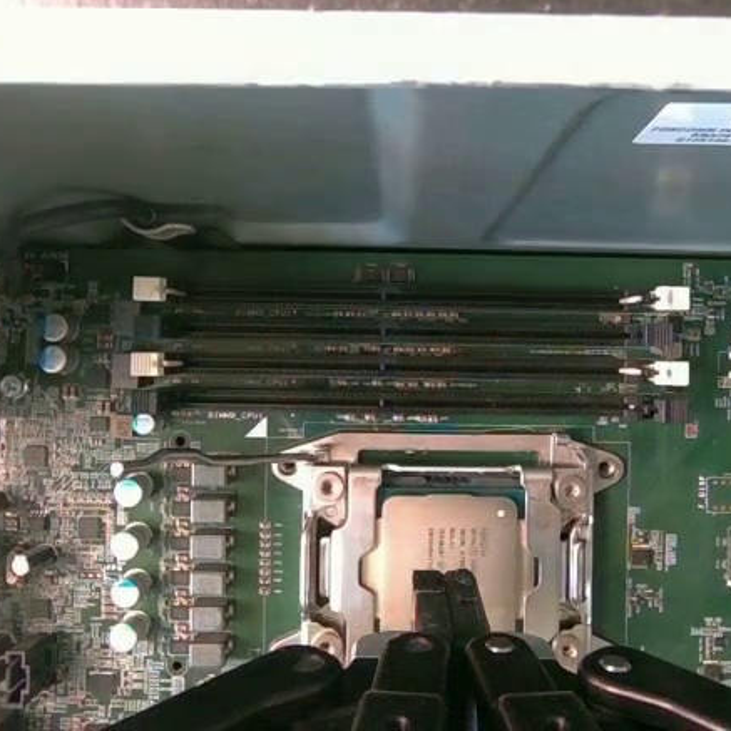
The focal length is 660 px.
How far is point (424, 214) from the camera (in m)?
0.154
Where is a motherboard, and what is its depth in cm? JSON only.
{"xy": [158, 420], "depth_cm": 19.2}
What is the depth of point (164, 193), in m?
0.152
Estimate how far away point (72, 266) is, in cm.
19.6
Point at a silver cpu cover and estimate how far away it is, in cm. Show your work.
Position in the image: (514, 526)
Edges: (302, 544), (590, 552)
Size in the image = sqrt((590 - 302)^2 + (552 - 544)^2) = 288 px
True size: about 8.2 cm
Distance = focal length * true size / size in the image = 660 * 8.2 / 288 = 18.8 cm
